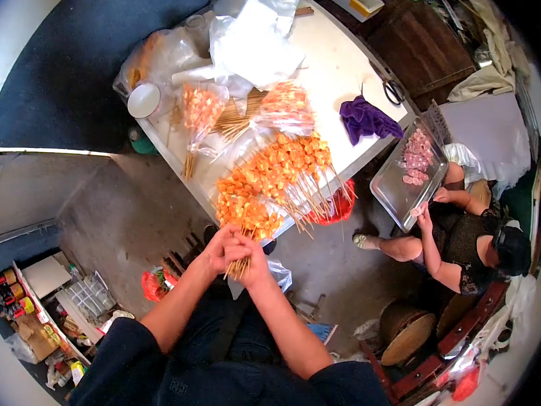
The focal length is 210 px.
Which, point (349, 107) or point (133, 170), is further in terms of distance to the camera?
point (133, 170)

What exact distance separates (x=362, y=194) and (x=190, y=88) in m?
1.047

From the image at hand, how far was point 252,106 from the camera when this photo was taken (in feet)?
1.971

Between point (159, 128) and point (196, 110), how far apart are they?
17.9 centimetres

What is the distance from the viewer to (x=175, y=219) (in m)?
1.099

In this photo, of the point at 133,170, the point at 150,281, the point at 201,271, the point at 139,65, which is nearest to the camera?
the point at 201,271

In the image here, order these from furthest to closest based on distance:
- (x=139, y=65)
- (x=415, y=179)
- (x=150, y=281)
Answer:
(x=150, y=281), (x=415, y=179), (x=139, y=65)

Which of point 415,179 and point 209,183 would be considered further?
point 415,179

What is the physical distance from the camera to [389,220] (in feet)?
3.835

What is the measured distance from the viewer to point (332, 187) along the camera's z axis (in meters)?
0.654

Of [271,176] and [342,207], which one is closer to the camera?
[271,176]

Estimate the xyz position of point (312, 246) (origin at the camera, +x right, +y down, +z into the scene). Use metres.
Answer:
(0.246, 0.246, 1.179)

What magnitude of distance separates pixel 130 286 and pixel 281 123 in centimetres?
135.6

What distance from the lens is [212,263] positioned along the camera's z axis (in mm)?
418

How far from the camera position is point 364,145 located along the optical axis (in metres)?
0.637

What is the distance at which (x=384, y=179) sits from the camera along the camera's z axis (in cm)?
81.7

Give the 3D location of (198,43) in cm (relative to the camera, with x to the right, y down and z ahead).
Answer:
(-21.5, -52.9, 51.6)

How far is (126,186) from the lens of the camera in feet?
3.426

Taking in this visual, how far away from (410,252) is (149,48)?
131.1 centimetres

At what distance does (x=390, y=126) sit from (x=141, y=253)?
4.690ft

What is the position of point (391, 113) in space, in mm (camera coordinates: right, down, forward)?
(439, -316, 616)

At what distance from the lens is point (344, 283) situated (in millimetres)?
1192

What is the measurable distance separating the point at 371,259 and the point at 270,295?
3.435 ft
